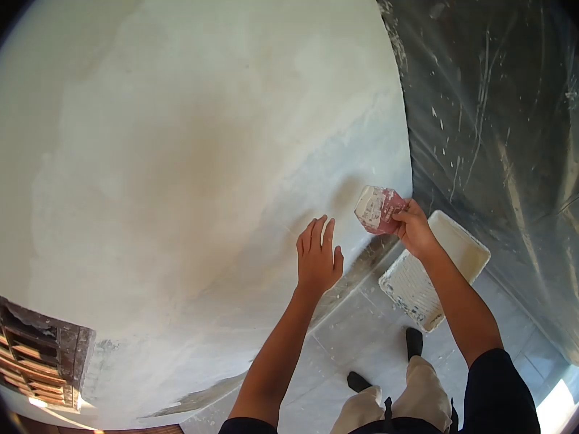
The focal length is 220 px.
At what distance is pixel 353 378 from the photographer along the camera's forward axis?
0.981 meters

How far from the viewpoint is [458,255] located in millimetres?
648

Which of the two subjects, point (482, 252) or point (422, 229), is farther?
point (482, 252)

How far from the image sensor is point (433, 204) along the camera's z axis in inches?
30.78

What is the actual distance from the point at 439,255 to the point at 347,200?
0.988 ft

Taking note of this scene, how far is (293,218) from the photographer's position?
1.582 ft

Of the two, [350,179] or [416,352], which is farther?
[416,352]

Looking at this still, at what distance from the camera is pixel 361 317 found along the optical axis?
44.61 inches

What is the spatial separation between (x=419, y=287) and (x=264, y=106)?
2.425ft

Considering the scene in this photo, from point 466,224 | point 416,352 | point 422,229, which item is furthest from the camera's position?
point 416,352

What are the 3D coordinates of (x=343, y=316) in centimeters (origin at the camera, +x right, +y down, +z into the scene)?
(31.5, 58.0, 118.1)

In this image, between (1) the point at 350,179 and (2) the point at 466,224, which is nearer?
(1) the point at 350,179

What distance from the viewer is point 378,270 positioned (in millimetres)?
1212

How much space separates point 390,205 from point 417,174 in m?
0.424

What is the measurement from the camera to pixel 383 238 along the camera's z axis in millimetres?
992

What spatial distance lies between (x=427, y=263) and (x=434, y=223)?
0.449m

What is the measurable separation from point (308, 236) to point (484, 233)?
70.9cm

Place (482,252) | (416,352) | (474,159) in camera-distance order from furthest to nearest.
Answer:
(416,352)
(482,252)
(474,159)

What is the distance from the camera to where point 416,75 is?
35.7 centimetres

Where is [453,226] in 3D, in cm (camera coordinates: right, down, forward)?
(59.0, 2.9, 64.3)

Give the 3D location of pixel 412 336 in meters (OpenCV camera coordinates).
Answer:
(0.648, 0.633, 0.920)

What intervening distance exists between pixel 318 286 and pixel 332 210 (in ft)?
0.720

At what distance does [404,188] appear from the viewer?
76.0 cm
